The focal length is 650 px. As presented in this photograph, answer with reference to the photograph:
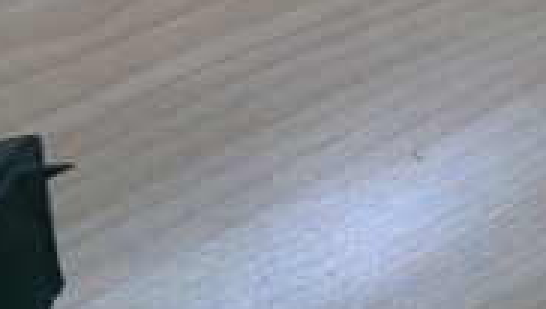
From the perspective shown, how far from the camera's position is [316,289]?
0.440ft

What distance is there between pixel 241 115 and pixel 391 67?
4.4 cm

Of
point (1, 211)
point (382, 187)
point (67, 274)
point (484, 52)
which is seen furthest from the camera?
point (484, 52)

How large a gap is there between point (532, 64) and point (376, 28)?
0.04 metres

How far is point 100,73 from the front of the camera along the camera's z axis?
0.16 metres

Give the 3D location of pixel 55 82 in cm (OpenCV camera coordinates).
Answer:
(-5.2, -1.7, 15.7)

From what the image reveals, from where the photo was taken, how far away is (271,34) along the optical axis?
0.569 ft

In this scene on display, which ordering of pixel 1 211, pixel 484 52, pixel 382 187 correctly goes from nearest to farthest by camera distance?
pixel 1 211 < pixel 382 187 < pixel 484 52

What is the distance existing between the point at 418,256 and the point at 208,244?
0.150 feet

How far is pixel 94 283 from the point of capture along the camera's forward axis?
0.425ft

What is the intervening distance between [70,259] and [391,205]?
2.78 inches

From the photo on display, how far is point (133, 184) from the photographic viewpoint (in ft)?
0.47

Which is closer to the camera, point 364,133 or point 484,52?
point 364,133

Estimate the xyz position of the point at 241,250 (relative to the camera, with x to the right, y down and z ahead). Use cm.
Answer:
(-0.7, 2.0, 13.7)

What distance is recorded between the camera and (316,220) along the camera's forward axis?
14.3 cm

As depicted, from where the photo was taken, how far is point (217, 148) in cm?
15.1

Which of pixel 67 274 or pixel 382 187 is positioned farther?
pixel 382 187

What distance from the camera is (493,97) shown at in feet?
0.56

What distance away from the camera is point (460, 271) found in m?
0.14

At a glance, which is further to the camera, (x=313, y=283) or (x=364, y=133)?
(x=364, y=133)

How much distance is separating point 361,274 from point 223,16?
8.0 cm

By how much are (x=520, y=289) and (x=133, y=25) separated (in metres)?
0.11

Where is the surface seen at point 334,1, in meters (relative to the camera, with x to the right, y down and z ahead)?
(0.017, -0.043, 0.184)
